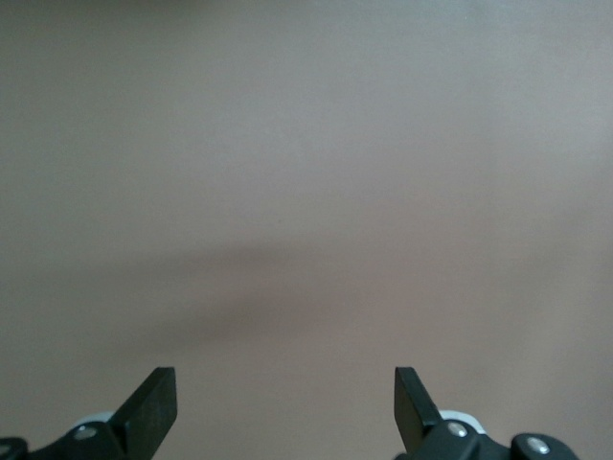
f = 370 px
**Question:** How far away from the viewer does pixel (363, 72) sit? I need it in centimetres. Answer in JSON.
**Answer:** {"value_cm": 49.0}

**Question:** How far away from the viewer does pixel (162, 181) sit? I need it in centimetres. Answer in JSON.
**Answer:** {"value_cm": 46.1}

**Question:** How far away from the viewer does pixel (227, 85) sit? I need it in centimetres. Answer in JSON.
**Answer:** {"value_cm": 46.1}

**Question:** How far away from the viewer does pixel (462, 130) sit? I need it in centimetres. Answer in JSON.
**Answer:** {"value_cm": 52.4}

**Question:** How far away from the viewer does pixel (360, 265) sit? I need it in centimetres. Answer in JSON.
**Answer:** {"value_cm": 52.1}

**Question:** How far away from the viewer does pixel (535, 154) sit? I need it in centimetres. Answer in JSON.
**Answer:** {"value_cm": 55.1}

